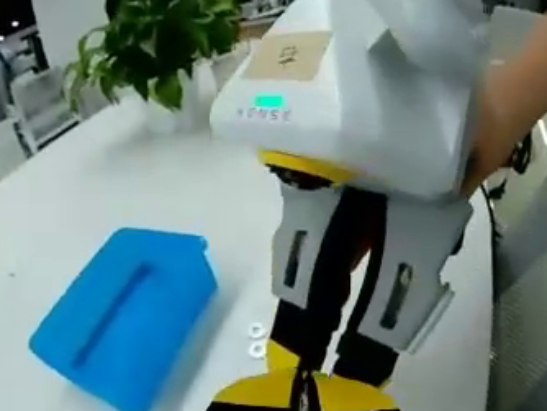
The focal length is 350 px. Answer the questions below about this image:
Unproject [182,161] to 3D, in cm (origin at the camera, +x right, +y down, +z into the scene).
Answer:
(-15.4, -7.4, 56.9)

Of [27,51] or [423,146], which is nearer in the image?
[423,146]

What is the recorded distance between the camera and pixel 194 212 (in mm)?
438

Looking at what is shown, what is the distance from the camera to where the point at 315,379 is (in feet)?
0.32

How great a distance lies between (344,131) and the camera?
0.07 m

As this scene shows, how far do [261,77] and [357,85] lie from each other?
0.03 meters

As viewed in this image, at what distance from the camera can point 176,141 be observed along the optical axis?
0.65 meters

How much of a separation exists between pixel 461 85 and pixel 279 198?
34.8 centimetres

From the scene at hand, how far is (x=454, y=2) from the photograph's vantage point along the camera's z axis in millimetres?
63

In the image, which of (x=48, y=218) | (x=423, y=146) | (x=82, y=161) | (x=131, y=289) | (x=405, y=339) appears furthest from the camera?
(x=82, y=161)

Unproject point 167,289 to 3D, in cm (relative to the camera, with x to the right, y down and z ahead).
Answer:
(-10.7, 8.4, 33.2)

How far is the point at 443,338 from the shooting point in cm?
22.6

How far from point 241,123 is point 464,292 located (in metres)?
0.25

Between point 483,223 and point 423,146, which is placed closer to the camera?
point 423,146

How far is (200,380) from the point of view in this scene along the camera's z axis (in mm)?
244

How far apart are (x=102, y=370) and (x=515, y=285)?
1.219 ft

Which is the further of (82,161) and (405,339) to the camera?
(82,161)

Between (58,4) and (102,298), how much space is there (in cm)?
323.8

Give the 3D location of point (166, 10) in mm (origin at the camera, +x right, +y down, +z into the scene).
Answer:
(-203, -351, 538)

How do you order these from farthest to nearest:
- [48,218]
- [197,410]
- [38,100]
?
[38,100] > [48,218] > [197,410]

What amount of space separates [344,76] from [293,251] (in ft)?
0.32

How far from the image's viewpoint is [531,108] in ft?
0.48

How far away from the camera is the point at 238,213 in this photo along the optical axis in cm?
41.5
